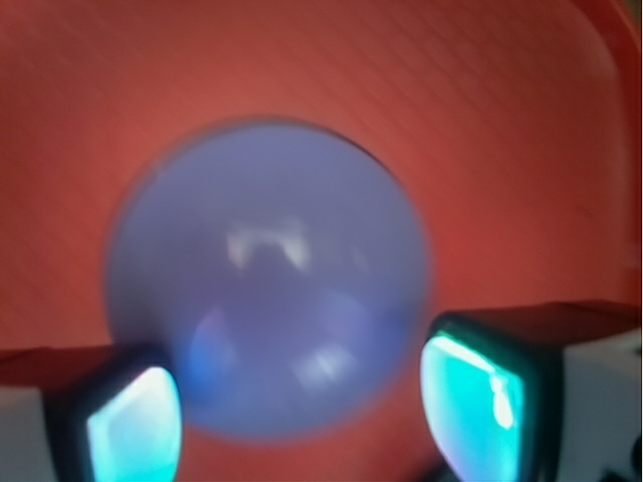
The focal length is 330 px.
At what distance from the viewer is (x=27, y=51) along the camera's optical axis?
0.274 feet

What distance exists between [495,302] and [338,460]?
0.258ft

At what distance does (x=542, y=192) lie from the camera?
11.6 cm

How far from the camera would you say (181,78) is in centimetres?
9.2

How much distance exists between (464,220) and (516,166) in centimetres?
2.8

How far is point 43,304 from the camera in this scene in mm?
91

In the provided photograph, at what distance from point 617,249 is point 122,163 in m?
0.184

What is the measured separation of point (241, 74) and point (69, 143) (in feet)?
0.171

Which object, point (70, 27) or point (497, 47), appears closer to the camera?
point (70, 27)

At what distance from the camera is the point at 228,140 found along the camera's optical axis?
93 millimetres

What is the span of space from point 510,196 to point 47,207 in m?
0.147

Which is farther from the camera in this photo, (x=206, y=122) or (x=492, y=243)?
(x=492, y=243)

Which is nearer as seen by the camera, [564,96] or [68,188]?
[68,188]

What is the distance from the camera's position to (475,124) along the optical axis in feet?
0.357

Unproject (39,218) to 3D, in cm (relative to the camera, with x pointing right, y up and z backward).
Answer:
(-7.5, 0.8, -8.9)

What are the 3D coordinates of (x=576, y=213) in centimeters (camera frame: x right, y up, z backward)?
(10.4, 1.2, -12.0)

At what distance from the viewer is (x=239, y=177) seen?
9.2cm

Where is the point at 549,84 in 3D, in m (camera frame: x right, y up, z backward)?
(0.089, 0.059, -0.112)

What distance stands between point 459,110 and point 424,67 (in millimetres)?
18

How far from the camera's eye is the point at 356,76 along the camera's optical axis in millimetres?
100

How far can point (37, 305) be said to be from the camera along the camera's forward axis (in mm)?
90
